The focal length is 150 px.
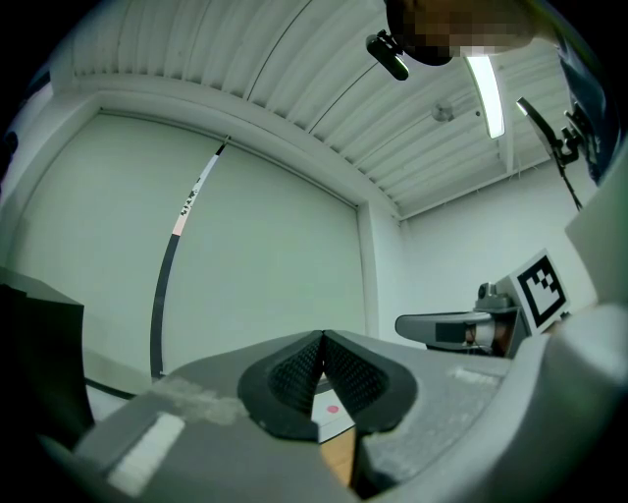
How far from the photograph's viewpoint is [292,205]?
4.322ft

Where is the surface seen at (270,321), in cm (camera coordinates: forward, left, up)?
(96.7, 32.5, -48.2)

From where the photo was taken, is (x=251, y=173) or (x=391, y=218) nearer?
(x=251, y=173)

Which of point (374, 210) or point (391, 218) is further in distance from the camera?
point (391, 218)

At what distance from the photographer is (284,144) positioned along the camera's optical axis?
3.849ft

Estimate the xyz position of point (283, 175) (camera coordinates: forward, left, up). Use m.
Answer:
(1.341, 0.327, 0.778)

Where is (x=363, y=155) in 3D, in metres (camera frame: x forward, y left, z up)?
(1.498, -0.554, 1.151)

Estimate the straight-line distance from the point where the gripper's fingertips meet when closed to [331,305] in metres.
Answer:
1.245

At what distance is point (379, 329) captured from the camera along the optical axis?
4.206 ft

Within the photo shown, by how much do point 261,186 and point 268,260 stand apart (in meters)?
0.666

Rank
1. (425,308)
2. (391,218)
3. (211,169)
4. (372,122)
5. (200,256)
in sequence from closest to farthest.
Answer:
(200,256) < (211,169) < (372,122) < (425,308) < (391,218)

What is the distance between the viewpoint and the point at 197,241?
821 millimetres

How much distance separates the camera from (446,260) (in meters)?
1.624

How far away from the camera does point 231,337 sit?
80.0 cm

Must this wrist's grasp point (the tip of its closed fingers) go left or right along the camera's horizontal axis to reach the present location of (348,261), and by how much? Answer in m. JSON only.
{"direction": "right", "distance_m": 0.339}

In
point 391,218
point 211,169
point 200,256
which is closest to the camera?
point 200,256

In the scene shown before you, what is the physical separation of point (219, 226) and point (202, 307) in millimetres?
551

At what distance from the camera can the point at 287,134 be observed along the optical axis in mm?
1164

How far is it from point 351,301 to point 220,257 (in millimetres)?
1225

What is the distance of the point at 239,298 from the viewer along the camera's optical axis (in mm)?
900

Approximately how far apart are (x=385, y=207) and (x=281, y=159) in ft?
5.032

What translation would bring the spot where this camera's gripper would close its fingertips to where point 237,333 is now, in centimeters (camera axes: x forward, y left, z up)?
(72.1, 52.0, -46.9)

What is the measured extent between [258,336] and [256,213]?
91.4 cm

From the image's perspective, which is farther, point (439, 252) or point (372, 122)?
point (439, 252)

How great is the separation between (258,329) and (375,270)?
1225 mm

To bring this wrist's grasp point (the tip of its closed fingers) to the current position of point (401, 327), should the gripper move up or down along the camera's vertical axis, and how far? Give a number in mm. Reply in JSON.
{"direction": "down", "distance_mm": 39}

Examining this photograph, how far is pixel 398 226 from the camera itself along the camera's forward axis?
2.155 metres
